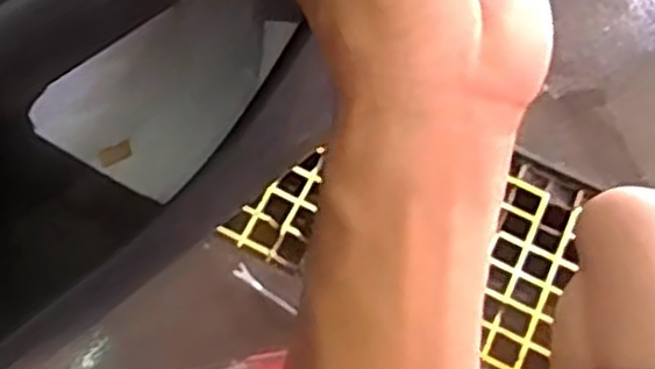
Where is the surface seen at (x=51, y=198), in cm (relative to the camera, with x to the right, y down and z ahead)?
(-16.9, 0.8, 49.3)

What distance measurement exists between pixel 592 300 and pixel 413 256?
464 millimetres

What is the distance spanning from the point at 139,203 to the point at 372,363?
280 millimetres

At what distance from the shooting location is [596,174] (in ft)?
3.582

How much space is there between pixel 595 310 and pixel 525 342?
0.974 feet

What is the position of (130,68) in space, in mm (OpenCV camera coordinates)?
(-118, -70, 490)

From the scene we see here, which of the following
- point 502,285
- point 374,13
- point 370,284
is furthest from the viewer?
point 502,285

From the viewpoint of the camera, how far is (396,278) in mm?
256

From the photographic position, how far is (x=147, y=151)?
526 mm

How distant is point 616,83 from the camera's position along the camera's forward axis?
1.127 metres

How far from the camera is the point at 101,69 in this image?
472 millimetres

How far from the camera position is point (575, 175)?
1.073 m

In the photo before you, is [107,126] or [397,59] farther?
[107,126]

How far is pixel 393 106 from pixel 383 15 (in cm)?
2.5

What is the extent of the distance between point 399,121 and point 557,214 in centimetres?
83.1

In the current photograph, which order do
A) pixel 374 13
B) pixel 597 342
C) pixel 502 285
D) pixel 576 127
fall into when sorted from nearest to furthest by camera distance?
pixel 374 13, pixel 597 342, pixel 502 285, pixel 576 127

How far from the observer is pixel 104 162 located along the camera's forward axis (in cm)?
50.6

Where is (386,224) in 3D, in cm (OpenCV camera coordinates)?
(1.7, 1.2, 25.0)

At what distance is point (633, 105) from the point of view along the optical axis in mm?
1127

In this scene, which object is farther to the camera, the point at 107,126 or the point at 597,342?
the point at 597,342

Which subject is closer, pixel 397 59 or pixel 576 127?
pixel 397 59

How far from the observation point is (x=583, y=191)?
1054 millimetres
